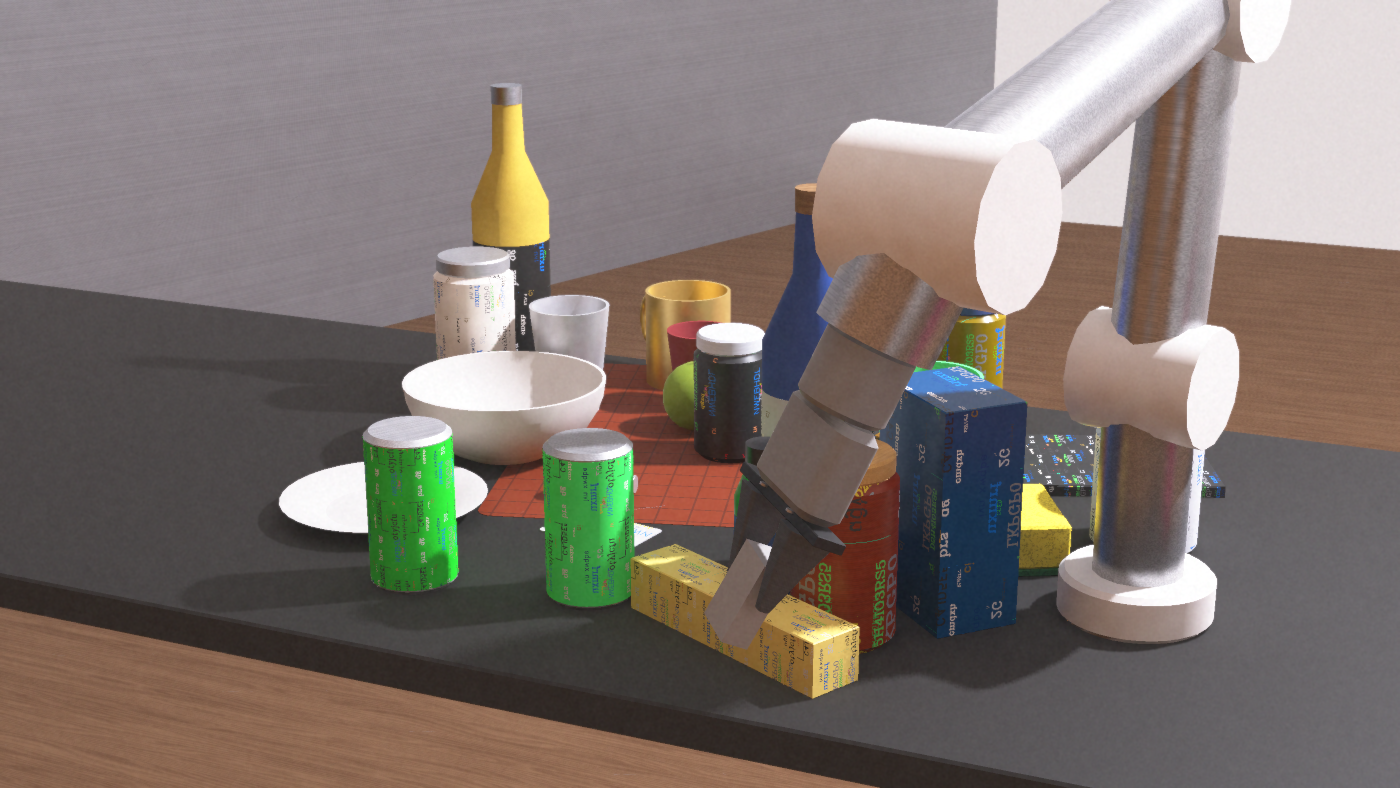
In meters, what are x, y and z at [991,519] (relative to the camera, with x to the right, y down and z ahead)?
(0.205, 0.088, 1.342)

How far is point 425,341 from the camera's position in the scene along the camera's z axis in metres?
2.08

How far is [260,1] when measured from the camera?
448.2 cm

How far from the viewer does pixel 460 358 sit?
1.79 metres

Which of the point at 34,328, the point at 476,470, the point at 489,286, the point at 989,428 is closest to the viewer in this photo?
the point at 989,428

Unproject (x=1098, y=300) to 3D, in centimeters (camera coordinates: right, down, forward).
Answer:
(108.5, -25.5, 519.9)

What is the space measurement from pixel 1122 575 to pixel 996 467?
0.12m

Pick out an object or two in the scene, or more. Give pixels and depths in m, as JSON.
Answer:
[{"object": "box", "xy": [958, 500], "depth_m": 1.326}, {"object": "bowl", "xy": [506, 391], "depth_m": 1.801}]

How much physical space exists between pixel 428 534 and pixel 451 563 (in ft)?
0.12

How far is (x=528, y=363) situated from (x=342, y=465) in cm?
22.8

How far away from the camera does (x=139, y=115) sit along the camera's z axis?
4.31 meters

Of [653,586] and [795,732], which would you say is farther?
[653,586]

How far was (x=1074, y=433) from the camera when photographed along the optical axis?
5.848ft

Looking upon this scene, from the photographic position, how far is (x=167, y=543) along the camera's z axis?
1527mm

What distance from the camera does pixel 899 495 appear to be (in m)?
1.32

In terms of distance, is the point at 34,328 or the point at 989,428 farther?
the point at 34,328

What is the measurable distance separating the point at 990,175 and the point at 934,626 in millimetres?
535

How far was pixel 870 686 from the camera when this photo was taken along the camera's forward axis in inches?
50.51
